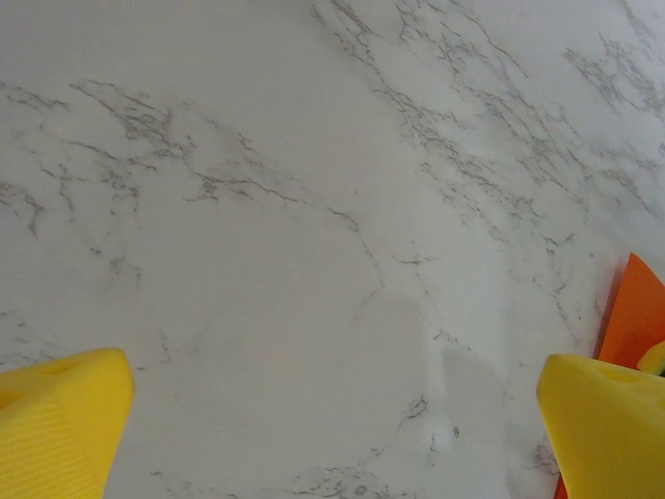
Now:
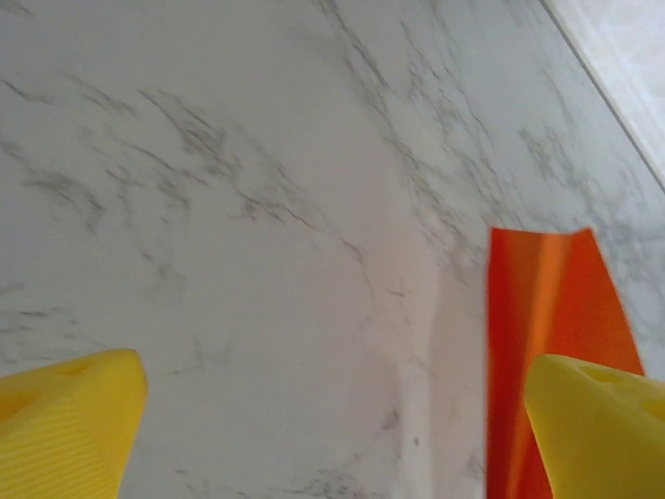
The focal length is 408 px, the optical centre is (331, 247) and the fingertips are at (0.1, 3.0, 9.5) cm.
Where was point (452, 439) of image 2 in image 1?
[507, 426]
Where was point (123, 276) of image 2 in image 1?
[71, 274]
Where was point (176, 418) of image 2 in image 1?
[145, 417]
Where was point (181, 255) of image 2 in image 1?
[134, 246]
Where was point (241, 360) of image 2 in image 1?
[217, 351]
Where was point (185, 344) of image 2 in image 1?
[148, 339]
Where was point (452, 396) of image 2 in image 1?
[501, 375]
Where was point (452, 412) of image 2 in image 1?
[503, 394]
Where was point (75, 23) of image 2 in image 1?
out of view
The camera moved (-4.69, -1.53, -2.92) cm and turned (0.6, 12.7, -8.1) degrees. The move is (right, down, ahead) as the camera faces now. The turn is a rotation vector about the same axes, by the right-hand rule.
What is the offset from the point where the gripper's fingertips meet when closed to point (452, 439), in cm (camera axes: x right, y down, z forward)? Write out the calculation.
Same point in image 1: (507, 426)
Lens distortion: small
Corrected for the turn = (507, 426) rotated by (-0.6, -12.7, 8.1) degrees = (383, 436)
Shift in x = 383 − 452 = -69 px
Pixels from centre = 383 − 331 = 52 px
Depth = (focal length × move right − pixels from centre × move ahead) / shift = (408 × (-4.69) − 52 × (-2.92)) / (-69) = (-1913.52 − (-151.84)) / (-69) = -1761.68 / (-69) = 25.5 cm
Right of the camera ≈ 7.7 cm
Down from the camera ≈ 12.1 cm
Offset = (right, down, depth) − fingertips = (7.7, 12.1, 25.5) − (0.1, 3.0, 9.5) = (7.6, 9.1, 16.0) cm
Between the fingers? no
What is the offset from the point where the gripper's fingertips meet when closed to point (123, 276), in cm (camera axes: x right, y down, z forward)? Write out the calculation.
Same point in image 1: (71, 274)
Lens distortion: small
Corrected for the turn = (71, 274) rotated by (-0.6, -12.7, 8.1) degrees = (-82, 233)
Shift in x = -82 − 123 = -205 px
Pixels from centre = -82 − 331 = -413 px
Depth = (focal length × move right − pixels from centre × move ahead) / shift = (408 × (-4.69) − (-413) × (-2.92)) / (-205) = (-1913.52 − 1205.96) / (-205) = -3119.48 / (-205) = 15.2 cm
Right of the camera = (x − centre x) × depth / focal length = (123 − 331) × 15.2 / 408 = -7.7 cm
Down from the camera = (y − centre y) × depth / focal length = (276 − 247) × 15.2 / 408 = 1.1 cm
Offset = (right, down, depth) − fingertips = (-7.7, 1.1, 15.2) − (0.1, 3.0, 9.5) = (-7.8, -1.9, 5.7) cm
Between the fingers? no
